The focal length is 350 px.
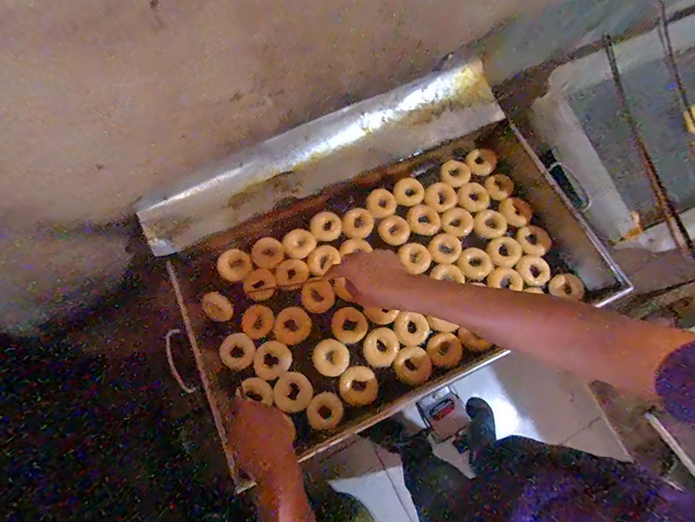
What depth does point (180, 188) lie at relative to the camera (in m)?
0.715

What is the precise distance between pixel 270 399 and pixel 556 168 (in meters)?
0.800

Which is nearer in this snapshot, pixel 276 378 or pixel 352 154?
pixel 276 378

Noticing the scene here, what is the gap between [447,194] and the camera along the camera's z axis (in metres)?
0.876

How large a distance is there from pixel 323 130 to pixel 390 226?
0.883ft

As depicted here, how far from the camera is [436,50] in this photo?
75.4cm

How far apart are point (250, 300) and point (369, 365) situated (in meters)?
0.302

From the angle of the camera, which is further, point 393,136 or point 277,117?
point 393,136

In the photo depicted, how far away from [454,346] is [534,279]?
0.839 feet

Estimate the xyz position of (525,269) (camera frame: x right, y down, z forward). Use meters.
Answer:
(0.418, 0.020, 0.816)

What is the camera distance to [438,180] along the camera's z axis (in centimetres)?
88.5

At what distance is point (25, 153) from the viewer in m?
0.556

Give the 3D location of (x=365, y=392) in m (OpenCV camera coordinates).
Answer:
(0.037, 0.279, 0.738)

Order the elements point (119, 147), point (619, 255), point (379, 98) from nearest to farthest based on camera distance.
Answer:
point (119, 147) → point (379, 98) → point (619, 255)

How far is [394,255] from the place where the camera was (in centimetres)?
84.0

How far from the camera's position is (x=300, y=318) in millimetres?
788

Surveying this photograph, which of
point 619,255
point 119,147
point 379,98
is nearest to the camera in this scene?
point 119,147

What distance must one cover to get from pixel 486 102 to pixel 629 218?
1.441 feet

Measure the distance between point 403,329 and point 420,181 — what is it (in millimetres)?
374

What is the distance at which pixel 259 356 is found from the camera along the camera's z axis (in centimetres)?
74.1

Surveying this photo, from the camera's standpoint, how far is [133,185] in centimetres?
66.8

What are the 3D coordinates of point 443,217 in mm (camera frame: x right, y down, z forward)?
(237, -108, 859)
